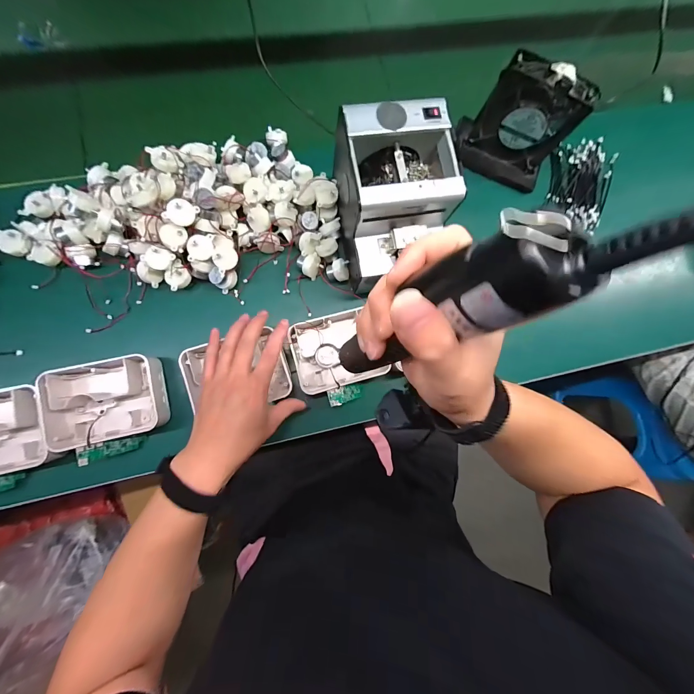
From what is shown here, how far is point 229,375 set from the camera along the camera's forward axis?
12.72 inches

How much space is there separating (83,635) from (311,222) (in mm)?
500

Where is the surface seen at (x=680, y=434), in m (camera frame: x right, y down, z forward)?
(0.808, 0.212, 0.717)

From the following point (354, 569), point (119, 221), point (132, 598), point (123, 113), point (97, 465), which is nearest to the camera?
point (132, 598)

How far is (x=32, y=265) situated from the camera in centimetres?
40.2

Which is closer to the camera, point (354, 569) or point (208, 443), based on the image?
point (208, 443)

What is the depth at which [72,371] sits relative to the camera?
14.36 inches

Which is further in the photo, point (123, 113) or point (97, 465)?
point (123, 113)

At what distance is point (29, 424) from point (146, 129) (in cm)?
51.7

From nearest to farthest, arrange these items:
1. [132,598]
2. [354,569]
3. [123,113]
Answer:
1. [132,598]
2. [354,569]
3. [123,113]

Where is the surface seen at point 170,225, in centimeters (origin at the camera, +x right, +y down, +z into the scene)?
(-22.6, -15.6, 37.9)

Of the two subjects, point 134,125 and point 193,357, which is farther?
point 134,125

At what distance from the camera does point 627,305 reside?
0.507 meters

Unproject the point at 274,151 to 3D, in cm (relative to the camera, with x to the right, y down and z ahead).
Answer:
(-10.7, -29.1, 44.0)

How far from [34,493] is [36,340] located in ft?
0.665

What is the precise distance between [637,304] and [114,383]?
2.798ft

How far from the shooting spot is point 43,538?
680mm

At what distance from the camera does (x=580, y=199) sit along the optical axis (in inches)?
19.47

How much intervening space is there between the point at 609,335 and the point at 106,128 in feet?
2.977

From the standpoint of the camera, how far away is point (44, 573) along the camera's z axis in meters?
0.614

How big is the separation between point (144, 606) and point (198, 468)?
12.8 cm

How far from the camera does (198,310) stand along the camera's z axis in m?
0.435

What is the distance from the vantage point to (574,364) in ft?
1.691
